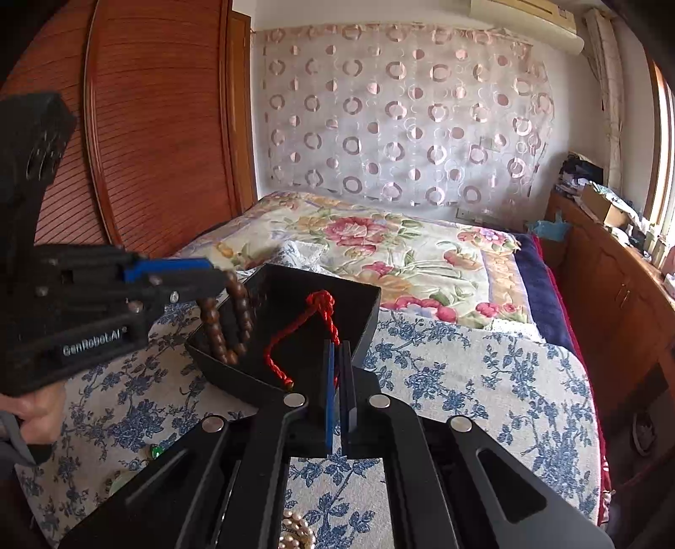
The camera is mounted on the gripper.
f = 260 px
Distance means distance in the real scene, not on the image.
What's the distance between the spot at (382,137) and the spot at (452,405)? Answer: My estimate is 75.8 in.
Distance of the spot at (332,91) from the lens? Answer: 61.9 in.
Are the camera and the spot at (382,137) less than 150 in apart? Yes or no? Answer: yes
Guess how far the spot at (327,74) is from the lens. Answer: That's 58.5 in.
